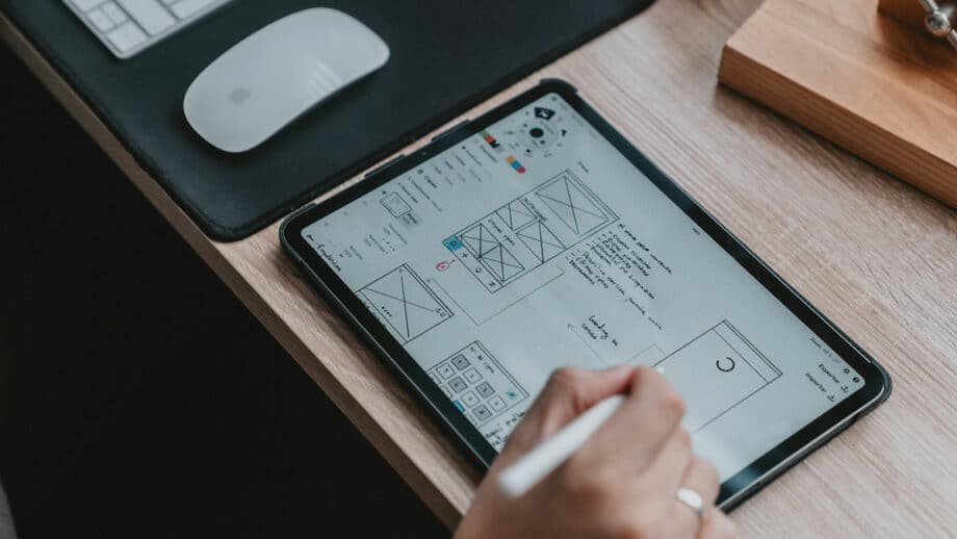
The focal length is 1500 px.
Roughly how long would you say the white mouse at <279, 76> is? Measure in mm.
109 millimeters
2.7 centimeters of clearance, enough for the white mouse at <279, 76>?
no
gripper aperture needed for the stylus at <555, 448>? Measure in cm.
1.0 centimeters
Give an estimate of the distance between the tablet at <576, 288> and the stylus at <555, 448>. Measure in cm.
15.6 centimeters
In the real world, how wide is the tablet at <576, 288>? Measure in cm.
17.0 centimeters
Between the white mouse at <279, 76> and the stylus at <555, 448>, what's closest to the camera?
the stylus
